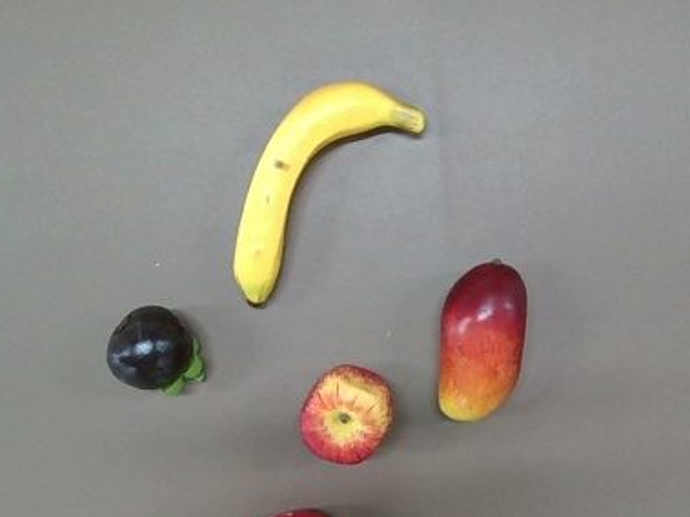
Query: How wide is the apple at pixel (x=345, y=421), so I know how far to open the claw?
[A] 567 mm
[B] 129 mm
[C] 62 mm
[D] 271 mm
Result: [C] 62 mm
